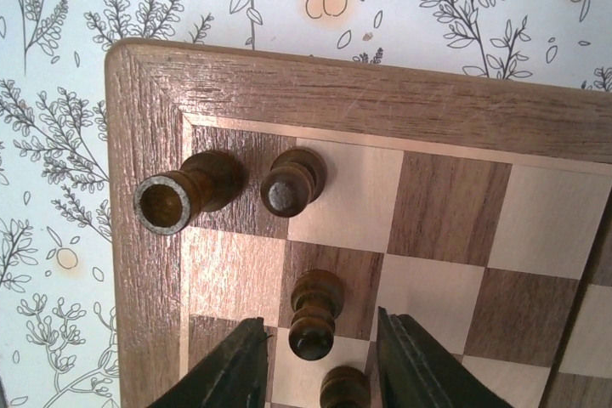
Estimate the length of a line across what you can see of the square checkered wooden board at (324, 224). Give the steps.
Actual size ≈ 14.4 cm
Endpoints: (113, 223), (598, 226)
Size in pixels = √((598 − 113)² + (226 − 223)²) = 485 px
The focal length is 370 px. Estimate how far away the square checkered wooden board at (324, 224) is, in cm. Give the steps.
Distance from the camera = focal length × actual size ÷ size in pixels = 370 × 14.4 ÷ 485 = 11.0 cm
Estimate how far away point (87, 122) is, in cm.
13.1
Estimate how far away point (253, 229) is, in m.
0.111
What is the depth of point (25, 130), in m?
0.134
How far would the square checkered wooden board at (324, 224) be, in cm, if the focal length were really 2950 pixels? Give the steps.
Distance from the camera = focal length × actual size ÷ size in pixels = 2950 × 14.4 ÷ 485 = 87.6 cm
